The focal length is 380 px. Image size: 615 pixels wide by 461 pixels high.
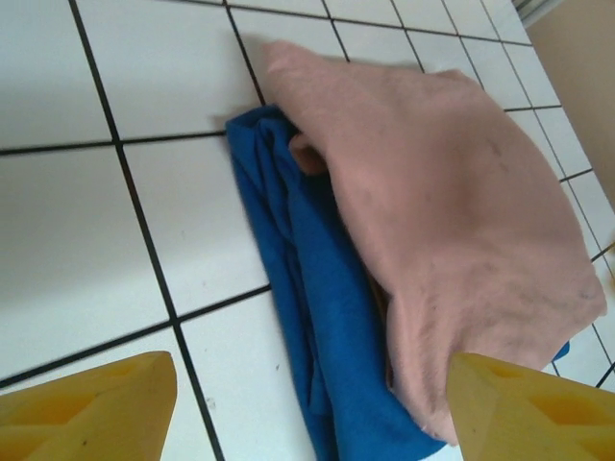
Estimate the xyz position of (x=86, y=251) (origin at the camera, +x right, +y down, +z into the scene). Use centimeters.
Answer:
(-10.4, 0.9, 17.9)

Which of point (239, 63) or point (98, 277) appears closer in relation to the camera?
point (98, 277)

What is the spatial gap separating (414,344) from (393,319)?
0.02m

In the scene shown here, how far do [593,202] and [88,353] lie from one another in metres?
0.58

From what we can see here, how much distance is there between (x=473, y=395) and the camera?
0.08 metres

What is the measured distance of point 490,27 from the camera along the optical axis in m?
0.49

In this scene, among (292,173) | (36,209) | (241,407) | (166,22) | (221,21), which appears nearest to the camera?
(36,209)

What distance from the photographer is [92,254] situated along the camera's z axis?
0.592 feet

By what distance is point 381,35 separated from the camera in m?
0.36

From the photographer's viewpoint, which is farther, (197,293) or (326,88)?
(326,88)

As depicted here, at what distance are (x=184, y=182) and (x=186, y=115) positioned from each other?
45 millimetres

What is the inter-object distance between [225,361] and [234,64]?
19.2 cm

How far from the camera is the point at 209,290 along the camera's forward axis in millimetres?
204

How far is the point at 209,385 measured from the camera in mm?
189

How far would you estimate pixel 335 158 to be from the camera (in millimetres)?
198

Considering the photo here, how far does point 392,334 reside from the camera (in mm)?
196

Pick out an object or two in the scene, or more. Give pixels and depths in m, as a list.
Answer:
- pink t-shirt [442, 211]: 0.244 m
- blue t-shirt [317, 288]: 0.205 m

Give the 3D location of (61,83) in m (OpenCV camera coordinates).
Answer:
(-0.128, -0.078, 0.196)
